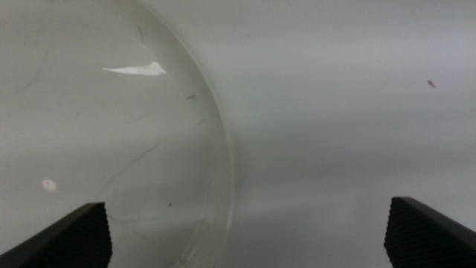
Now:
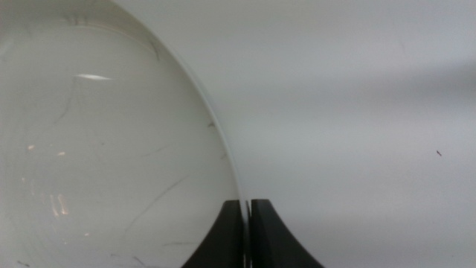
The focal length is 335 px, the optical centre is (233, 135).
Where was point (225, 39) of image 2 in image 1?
out of view
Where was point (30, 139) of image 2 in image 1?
out of view
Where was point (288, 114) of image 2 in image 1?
[203, 26]
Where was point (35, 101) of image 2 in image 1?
out of view
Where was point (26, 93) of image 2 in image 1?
out of view
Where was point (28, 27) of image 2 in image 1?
out of view
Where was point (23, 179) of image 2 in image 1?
out of view
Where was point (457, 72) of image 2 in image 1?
out of view
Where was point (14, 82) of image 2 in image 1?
out of view
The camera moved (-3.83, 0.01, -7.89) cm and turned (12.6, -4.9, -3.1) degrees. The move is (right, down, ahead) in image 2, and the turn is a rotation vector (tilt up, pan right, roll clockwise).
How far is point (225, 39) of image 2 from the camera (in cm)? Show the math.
In image 1: out of view, so can't triangulate
Depth by eye ≈ 25.2 cm
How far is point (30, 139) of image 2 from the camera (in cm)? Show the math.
In image 1: out of view, so can't triangulate
Depth by eye ≈ 12.1 cm
